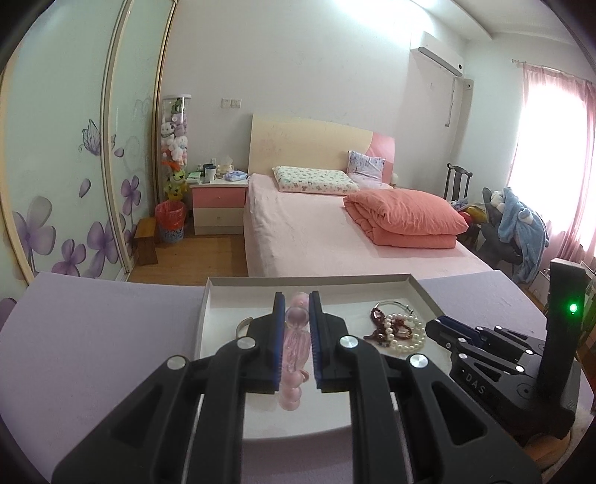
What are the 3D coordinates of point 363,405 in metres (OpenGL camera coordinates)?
(0.017, -0.042, -0.046)

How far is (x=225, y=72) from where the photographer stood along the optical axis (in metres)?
1.48

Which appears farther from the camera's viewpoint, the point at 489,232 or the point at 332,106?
the point at 332,106

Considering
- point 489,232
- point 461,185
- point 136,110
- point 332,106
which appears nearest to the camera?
point 136,110

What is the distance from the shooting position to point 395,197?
3.974 ft

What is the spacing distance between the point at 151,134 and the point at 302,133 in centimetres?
134.2

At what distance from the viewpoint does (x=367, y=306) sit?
0.33 meters

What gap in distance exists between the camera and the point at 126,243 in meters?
1.22

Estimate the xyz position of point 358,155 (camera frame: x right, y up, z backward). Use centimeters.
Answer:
(57.1, 81.6, -197.9)

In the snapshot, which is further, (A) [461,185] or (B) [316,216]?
(A) [461,185]

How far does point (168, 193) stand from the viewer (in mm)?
1698

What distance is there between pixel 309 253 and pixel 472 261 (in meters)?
1.08

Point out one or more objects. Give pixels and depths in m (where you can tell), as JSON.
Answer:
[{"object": "pink bead bracelet", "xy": [296, 341]}, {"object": "tray", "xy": [309, 282], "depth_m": 0.321}]

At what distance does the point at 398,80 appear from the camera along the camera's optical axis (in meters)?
1.81

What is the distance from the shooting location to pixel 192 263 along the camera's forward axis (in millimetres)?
1485

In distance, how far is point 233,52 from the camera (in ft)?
4.59

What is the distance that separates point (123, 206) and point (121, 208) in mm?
29

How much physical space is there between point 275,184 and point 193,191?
2.141ft
